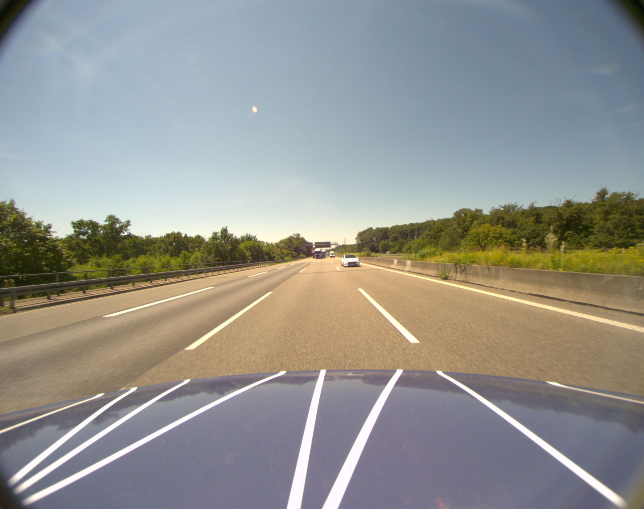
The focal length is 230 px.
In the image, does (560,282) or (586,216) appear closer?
(560,282)

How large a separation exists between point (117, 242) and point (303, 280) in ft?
318

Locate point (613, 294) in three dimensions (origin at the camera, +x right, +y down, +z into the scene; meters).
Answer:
(6.58, 0.84, 5.12)

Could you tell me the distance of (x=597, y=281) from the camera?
544cm

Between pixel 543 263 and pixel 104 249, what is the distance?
349ft

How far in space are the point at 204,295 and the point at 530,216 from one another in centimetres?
8983

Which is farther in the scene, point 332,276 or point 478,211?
point 478,211

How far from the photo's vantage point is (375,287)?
10.4 metres

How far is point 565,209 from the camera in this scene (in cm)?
5959

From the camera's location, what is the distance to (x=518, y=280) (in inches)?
299

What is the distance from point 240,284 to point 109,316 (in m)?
7.41

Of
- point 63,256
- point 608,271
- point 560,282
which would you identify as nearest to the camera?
point 608,271

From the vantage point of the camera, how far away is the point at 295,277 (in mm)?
16540

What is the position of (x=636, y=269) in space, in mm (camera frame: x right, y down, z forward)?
(6819, 261, 4927)

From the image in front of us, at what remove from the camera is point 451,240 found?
240 ft

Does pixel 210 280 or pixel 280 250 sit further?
pixel 280 250

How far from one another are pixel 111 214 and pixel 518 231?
4796 inches

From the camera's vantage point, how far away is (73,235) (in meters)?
76.3

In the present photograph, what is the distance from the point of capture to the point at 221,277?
1966 centimetres

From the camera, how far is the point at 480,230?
4430cm

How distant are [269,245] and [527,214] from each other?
78.3 meters

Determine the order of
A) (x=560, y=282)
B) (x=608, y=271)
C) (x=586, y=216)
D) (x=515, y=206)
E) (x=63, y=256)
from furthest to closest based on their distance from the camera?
(x=515, y=206) > (x=586, y=216) > (x=63, y=256) > (x=560, y=282) > (x=608, y=271)

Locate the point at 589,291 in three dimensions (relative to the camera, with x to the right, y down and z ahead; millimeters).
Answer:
(6591, 862, 5601)
